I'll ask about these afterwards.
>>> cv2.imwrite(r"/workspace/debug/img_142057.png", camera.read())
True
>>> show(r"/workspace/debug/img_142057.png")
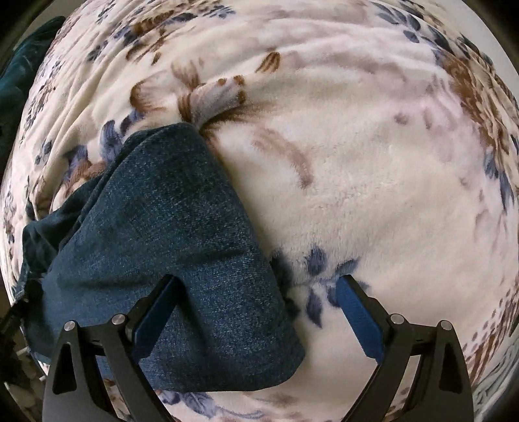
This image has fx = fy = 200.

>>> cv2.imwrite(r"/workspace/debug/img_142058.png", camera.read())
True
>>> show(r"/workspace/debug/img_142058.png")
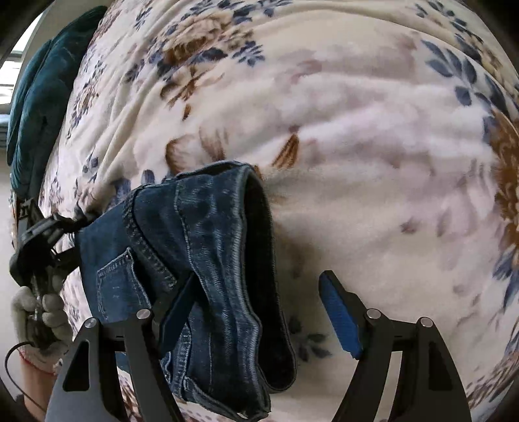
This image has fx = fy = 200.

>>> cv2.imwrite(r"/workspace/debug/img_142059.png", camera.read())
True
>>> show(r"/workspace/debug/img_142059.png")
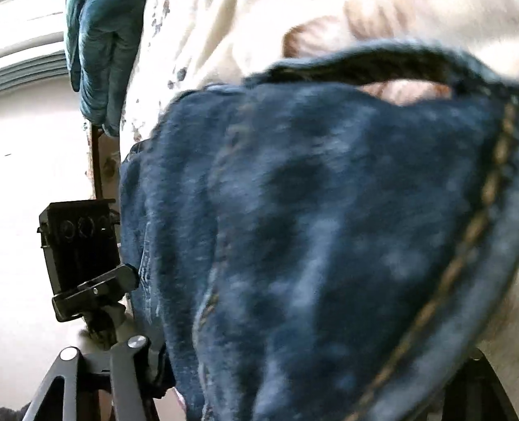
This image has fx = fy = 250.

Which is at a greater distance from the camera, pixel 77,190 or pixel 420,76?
pixel 77,190

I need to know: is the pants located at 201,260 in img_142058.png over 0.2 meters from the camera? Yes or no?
No.

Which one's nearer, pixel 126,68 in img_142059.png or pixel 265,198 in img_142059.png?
pixel 265,198 in img_142059.png

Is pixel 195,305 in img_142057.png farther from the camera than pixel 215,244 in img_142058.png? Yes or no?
Yes.

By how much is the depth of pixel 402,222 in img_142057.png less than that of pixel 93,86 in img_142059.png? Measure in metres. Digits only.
0.553

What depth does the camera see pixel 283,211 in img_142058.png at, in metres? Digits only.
0.104

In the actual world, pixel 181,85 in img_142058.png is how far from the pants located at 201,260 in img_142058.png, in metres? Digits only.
0.141

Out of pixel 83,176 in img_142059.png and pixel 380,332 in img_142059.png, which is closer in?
pixel 380,332 in img_142059.png

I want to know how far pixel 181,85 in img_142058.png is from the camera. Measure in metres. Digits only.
0.130

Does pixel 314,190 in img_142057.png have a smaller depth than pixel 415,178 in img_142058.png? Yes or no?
No.

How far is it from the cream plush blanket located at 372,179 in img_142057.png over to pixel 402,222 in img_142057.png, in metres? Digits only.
0.036

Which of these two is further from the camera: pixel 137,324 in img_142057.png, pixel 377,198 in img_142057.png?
pixel 377,198 in img_142057.png

